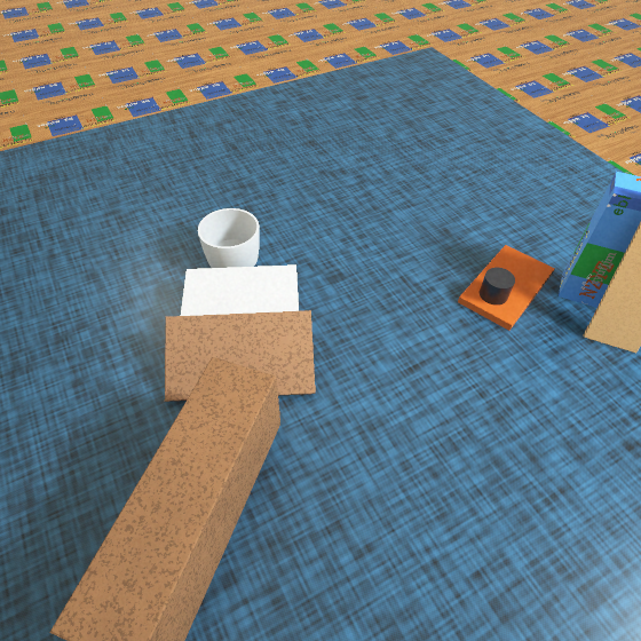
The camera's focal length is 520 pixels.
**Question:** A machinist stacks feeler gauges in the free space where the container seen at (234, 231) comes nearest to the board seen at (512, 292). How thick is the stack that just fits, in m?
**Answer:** 0.20

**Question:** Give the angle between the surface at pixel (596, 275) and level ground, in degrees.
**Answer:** 90

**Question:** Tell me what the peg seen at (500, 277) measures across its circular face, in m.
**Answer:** 0.03

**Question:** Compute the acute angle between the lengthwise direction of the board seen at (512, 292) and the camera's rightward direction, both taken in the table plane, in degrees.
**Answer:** 51

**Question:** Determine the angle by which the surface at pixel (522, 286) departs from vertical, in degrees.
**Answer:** 90

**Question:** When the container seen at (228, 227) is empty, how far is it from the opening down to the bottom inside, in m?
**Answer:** 0.04

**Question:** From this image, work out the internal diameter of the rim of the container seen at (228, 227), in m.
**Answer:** 0.05

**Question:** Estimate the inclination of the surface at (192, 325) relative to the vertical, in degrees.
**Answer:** 64

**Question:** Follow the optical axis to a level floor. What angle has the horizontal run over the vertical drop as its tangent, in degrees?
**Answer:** 40

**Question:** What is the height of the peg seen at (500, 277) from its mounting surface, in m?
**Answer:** 0.02

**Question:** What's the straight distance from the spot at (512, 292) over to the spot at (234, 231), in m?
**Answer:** 0.28

